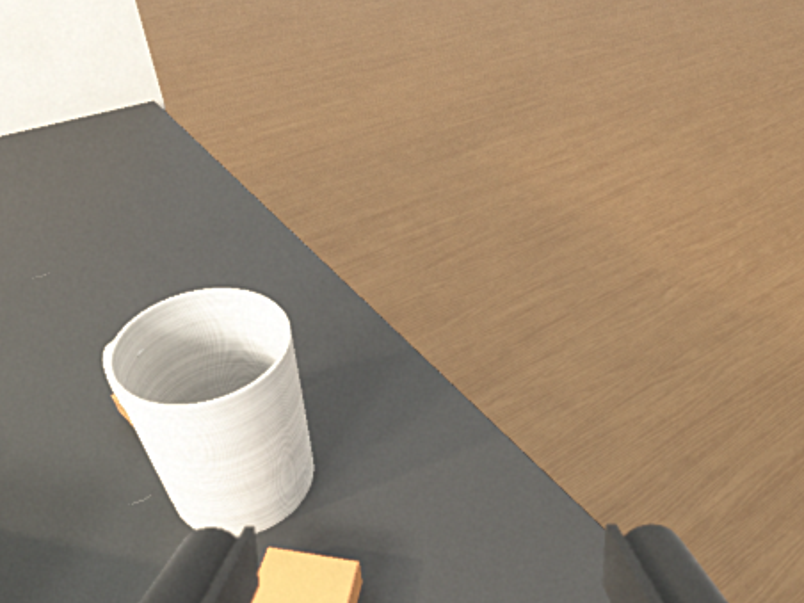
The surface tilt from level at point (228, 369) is 89°.
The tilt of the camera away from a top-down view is 52°.
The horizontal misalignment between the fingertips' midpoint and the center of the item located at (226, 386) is 19.5 cm.
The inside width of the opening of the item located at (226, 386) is 8.3 cm.
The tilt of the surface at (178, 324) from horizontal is 90°.
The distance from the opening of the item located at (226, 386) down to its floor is 10.5 cm.
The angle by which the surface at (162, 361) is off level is 89°.
